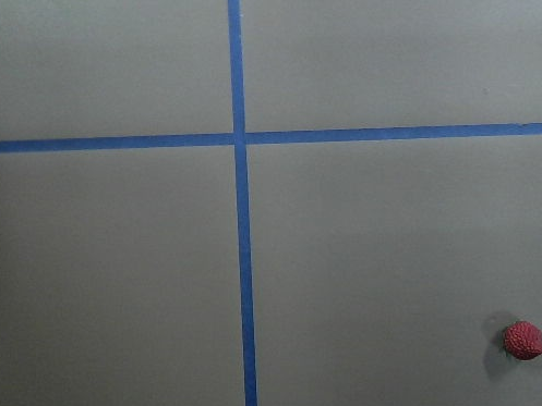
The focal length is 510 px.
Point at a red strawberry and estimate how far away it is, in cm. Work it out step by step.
Pixel: (522, 335)
Opposite edges: (524, 321), (524, 359)
Size in pixels = 359 - 321 = 38 px
Real size ≈ 3.0 cm
Depth = focal length · real size / size in pixels = 510 · 3.0 / 38 = 40.3 cm
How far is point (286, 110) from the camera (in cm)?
42.1
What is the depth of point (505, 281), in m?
0.427
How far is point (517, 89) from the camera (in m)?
0.424
